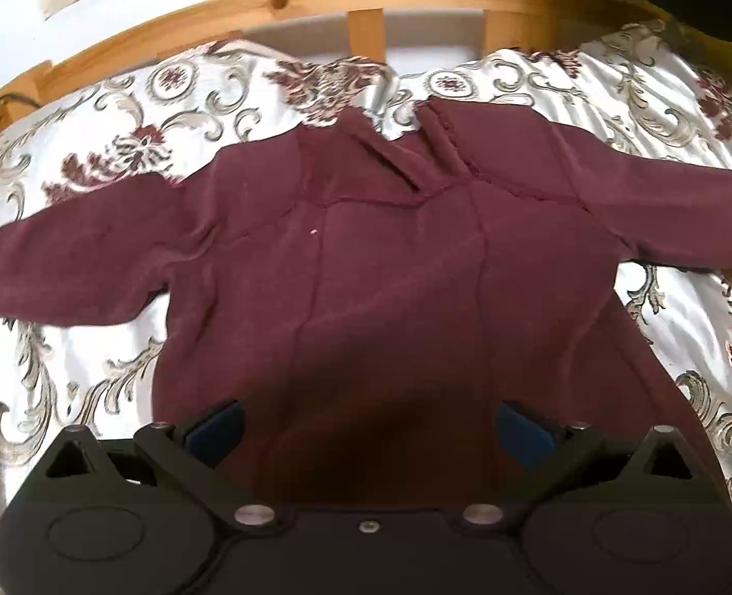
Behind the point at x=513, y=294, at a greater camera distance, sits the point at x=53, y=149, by 4.4 centimetres.
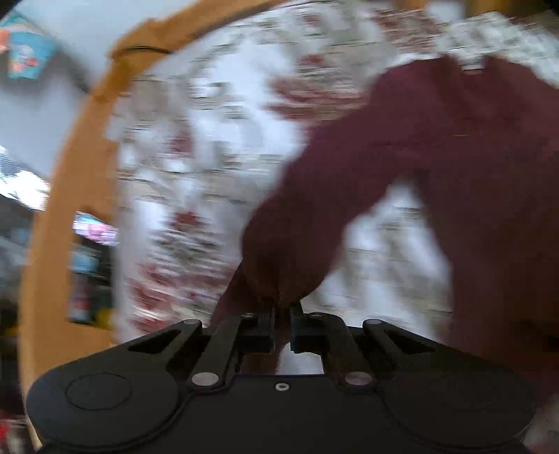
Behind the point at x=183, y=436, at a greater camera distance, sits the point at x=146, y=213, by 20.7 centimetres.
